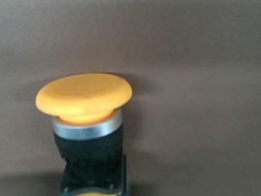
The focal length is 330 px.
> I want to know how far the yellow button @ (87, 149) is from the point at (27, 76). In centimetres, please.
About 4.9 centimetres.
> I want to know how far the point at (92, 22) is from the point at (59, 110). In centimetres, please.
About 4.4 centimetres.
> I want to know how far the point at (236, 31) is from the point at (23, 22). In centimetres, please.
About 9.4 centimetres.
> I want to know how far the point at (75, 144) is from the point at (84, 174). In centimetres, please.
About 1.4 centimetres.
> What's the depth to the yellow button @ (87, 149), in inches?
Roughly 5.0 inches.
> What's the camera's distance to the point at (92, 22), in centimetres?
Maybe 14.2 centimetres.
